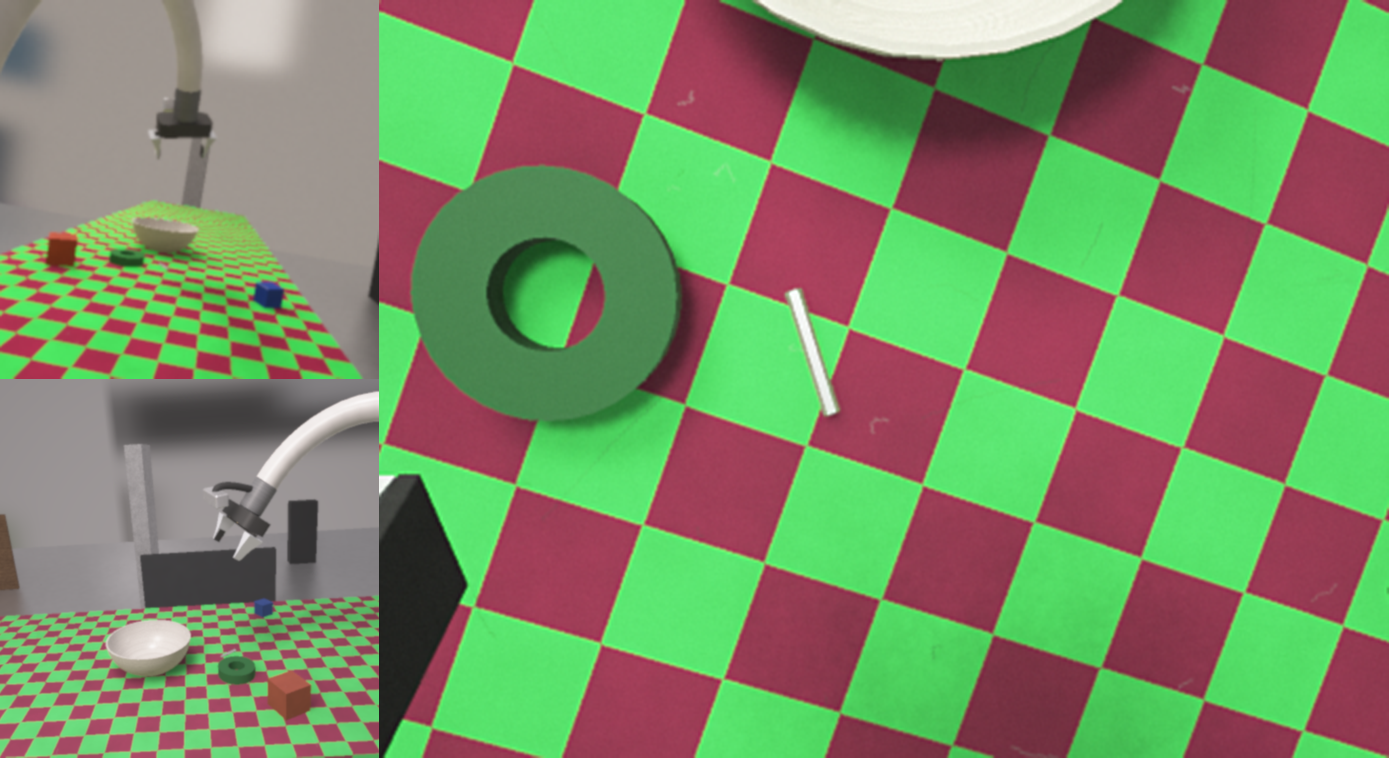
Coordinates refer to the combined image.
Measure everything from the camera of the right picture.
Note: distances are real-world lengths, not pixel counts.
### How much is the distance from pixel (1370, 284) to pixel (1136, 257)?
8.3 cm.

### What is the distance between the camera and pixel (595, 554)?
31.8 cm.

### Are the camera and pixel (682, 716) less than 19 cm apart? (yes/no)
No.

